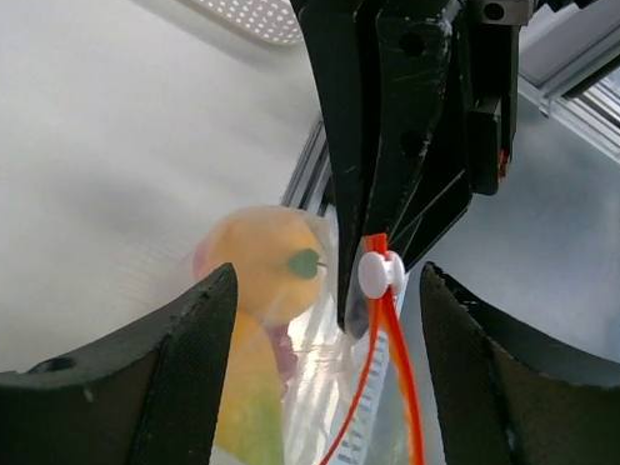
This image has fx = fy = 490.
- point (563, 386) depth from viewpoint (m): 0.061
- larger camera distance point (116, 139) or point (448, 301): point (116, 139)
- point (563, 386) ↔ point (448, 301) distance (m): 0.054
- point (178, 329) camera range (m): 0.096
